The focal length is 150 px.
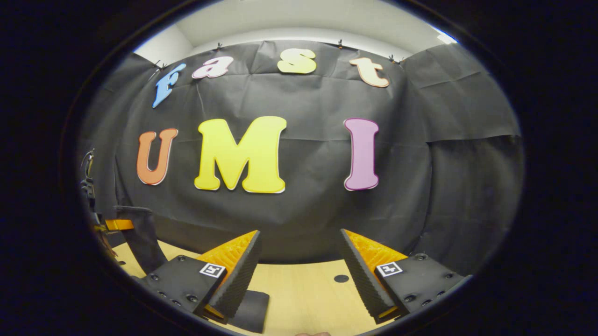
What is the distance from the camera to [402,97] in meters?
0.577

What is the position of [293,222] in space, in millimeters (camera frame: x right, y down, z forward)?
(-29, 252, 616)

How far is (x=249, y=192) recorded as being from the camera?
1.970 feet

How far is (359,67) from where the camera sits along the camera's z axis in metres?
0.617

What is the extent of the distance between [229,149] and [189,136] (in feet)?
0.858

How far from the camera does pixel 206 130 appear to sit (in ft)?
1.876

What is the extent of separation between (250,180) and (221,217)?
0.816ft

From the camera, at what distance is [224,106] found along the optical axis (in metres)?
0.602

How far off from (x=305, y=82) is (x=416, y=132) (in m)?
0.645

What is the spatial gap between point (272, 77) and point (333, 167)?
0.596 m

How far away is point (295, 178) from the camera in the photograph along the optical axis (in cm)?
61.3

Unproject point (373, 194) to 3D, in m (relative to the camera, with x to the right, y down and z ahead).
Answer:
(0.343, 0.123, 0.634)

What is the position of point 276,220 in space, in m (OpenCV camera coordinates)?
(-0.100, 0.236, 0.602)

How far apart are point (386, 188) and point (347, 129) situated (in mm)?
361

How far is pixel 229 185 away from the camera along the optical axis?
0.584m

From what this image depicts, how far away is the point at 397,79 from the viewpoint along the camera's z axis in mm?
566

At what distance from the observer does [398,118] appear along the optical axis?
1.961ft

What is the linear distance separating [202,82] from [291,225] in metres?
1.013
